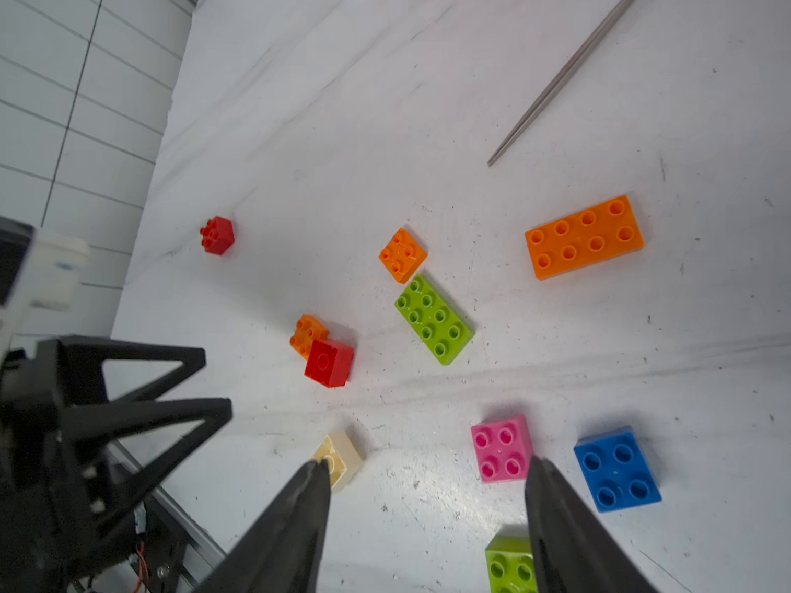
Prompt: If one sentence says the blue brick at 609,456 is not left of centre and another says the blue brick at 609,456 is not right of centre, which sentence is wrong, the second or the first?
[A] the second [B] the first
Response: A

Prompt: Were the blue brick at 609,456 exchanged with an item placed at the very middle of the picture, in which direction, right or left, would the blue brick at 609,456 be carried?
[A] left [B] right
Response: A

